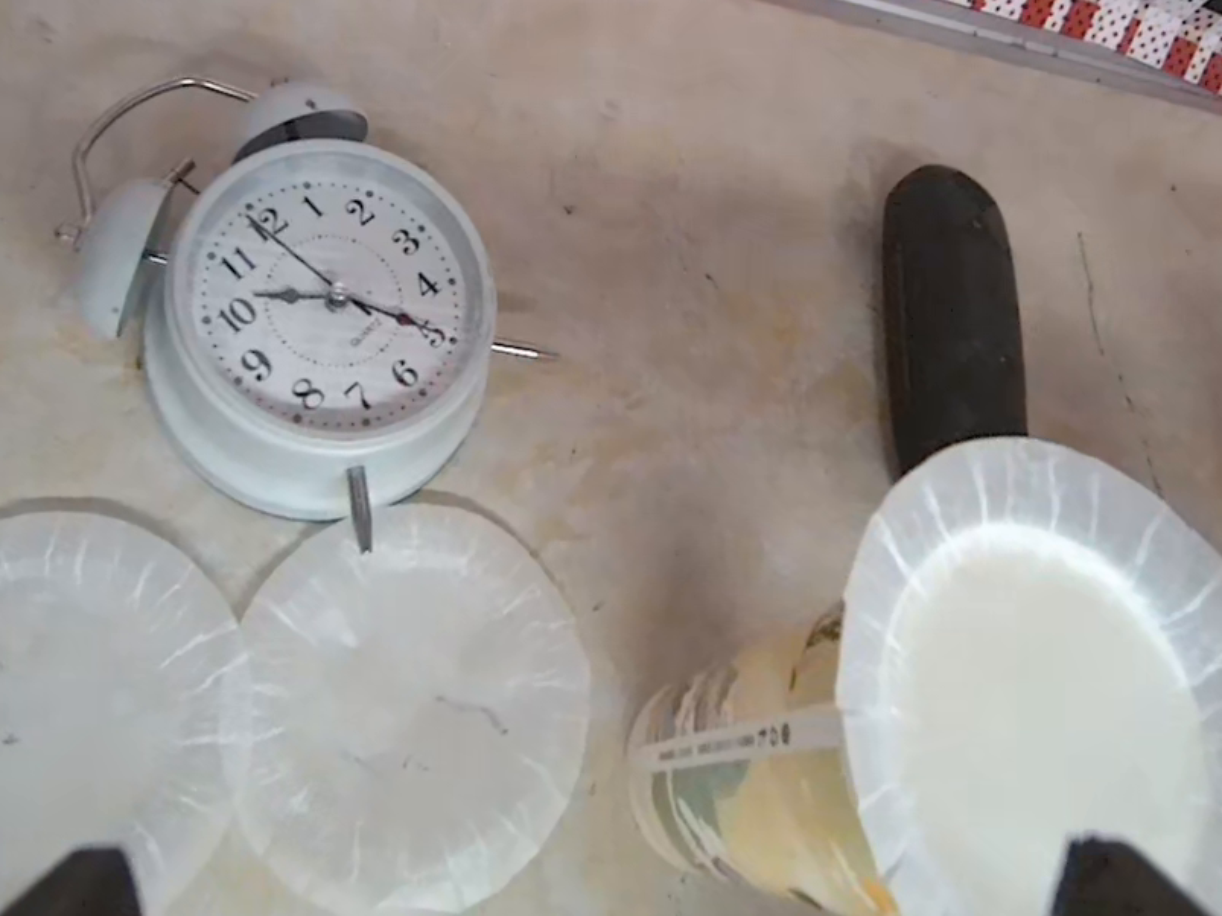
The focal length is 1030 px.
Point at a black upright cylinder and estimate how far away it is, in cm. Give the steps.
Pixel: (953, 300)
Endpoints: (877, 323), (1020, 313)
Span in the image = √((1020 - 877)² + (323 - 313)²) = 143 px
True span ≈ 6.3 cm
Depth = focal length · true span / span in the image = 1030 · 6.3 / 143 = 45.4 cm
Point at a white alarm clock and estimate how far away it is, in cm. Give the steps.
Pixel: (326, 314)
Endpoints: (155, 408), (404, 159)
Span in the image = √((404 - 155)² + (408 - 159)²) = 352 px
True span ≈ 11.0 cm
Depth = focal length · true span / span in the image = 1030 · 11.0 / 352 = 32.2 cm
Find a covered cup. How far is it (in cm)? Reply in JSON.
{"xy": [744, 790], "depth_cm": 26.2}
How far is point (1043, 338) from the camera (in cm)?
50.1
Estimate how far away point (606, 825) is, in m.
0.34
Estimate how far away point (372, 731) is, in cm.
32.7
